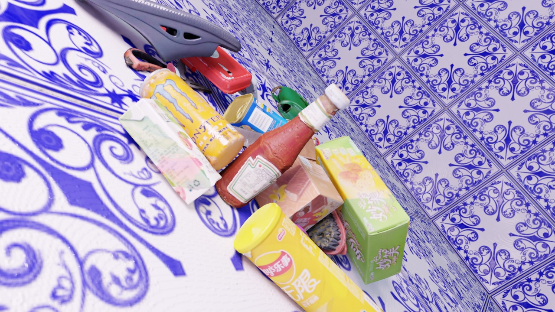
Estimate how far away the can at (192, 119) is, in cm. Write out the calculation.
Endpoints: (149, 74), (235, 157)
True span: about 15.5 cm
Apparent span = sqrt((235 - 149)^2 + (157 - 74)^2) = 120 px
Focal length: about 400 px
Distance = focal length * true span / apparent span = 400 * 15.5 / 120 = 51.7 cm
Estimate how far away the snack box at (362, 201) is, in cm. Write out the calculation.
Endpoints: (344, 136), (392, 276)
True span: about 25.6 cm
Apparent span = sqrt((392 - 344)^2 + (276 - 136)^2) = 148 px
Distance = focal length * true span / apparent span = 400 * 25.6 / 148 = 69.2 cm
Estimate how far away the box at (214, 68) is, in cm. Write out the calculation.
Endpoints: (195, 57), (256, 97)
True span: about 14.1 cm
Apparent span = sqrt((256 - 195)^2 + (97 - 57)^2) = 73 px
Distance = focal length * true span / apparent span = 400 * 14.1 / 73 = 77.3 cm
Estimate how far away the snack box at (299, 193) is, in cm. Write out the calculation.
Endpoints: (260, 206), (308, 159)
True span: about 10.5 cm
Apparent span = sqrt((308 - 260)^2 + (206 - 159)^2) = 67 px
Distance = focal length * true span / apparent span = 400 * 10.5 / 67 = 62.7 cm
